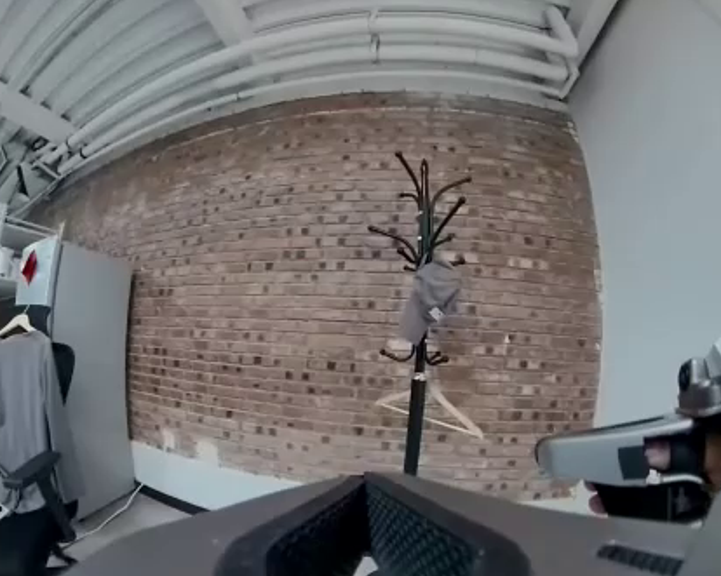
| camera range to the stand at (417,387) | 83.9 centimeters |
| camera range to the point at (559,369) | 106.1 centimeters |
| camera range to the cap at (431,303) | 73.8 centimeters |
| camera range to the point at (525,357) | 109.5 centimeters |
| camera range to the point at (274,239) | 135.7 centimeters |
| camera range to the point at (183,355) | 129.0 centimeters |
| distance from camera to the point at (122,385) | 122.7 centimeters |
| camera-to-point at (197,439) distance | 118.2 centimeters |
